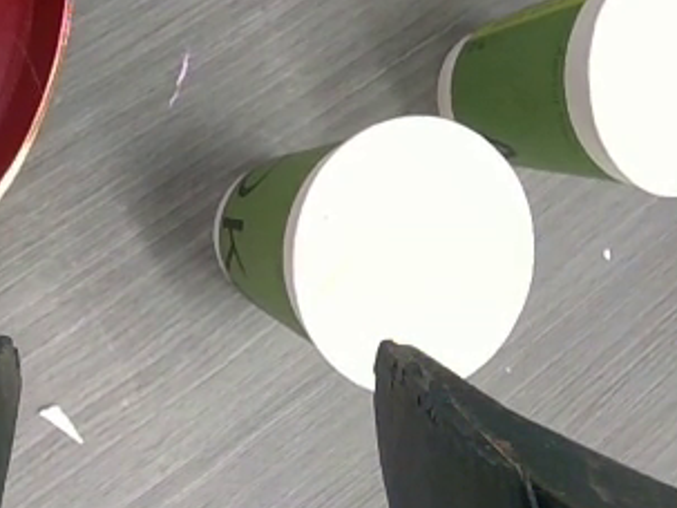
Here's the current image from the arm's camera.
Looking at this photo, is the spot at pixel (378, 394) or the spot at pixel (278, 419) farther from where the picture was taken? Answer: The spot at pixel (278, 419)
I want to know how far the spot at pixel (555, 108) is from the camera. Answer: 32.9 cm
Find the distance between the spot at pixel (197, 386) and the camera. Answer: 36.8 cm
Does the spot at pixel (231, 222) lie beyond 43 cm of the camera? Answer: Nope
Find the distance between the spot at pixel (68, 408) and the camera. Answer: 34.2 cm
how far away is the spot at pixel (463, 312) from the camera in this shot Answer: 29.2 cm
